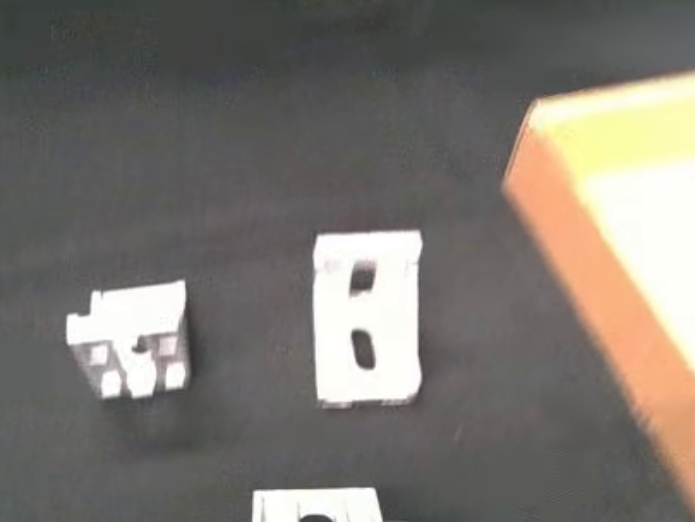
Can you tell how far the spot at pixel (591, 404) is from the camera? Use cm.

approximately 24.7 cm

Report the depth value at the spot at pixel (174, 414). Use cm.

approximately 22.8 cm

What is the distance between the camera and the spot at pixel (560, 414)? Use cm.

approximately 24.4 cm

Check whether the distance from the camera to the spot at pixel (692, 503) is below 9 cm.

nope

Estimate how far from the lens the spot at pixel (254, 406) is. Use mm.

approximately 233 mm

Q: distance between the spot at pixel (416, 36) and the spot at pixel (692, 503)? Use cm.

approximately 25.7 cm

